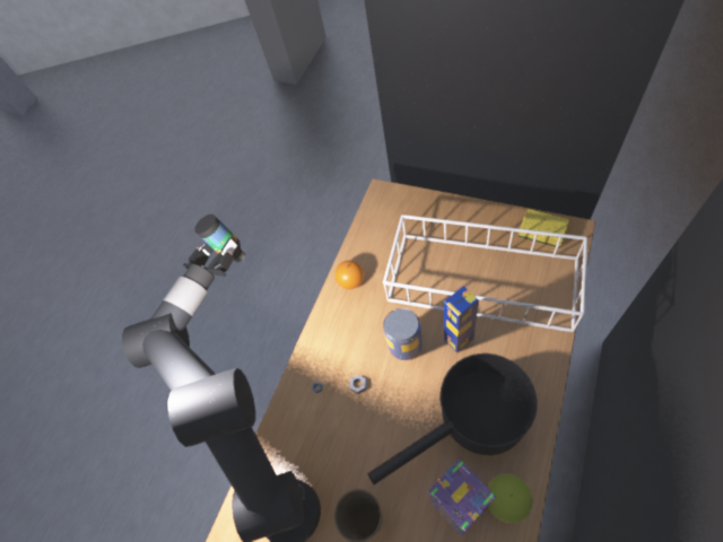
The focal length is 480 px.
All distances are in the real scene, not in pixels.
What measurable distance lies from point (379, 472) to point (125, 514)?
120.9cm

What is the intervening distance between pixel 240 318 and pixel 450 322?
1168mm

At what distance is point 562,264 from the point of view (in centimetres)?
107.8

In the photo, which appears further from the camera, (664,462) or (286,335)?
(286,335)

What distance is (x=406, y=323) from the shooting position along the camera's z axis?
3.093 feet

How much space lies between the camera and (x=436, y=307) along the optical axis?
106.2 centimetres

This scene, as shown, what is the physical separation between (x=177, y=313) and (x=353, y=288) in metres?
0.381

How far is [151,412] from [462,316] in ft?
4.452

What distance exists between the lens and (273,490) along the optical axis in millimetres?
746

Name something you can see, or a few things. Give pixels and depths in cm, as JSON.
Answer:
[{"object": "box", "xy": [460, 318], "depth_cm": 87.1}, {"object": "can", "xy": [402, 333], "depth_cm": 93.3}, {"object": "bottle", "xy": [218, 235], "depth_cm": 99.3}]

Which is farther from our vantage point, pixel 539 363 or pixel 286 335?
pixel 286 335

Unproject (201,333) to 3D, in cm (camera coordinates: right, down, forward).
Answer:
(-62.7, 24.6, 187.8)

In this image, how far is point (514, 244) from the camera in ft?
3.685

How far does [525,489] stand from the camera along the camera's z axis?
0.809 m

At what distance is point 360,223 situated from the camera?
1.223 m

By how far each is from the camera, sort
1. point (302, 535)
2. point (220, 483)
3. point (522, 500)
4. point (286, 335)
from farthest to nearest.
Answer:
1. point (286, 335)
2. point (220, 483)
3. point (302, 535)
4. point (522, 500)

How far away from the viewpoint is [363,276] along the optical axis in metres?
1.100

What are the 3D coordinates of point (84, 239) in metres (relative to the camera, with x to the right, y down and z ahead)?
(-1.292, -0.145, 2.229)
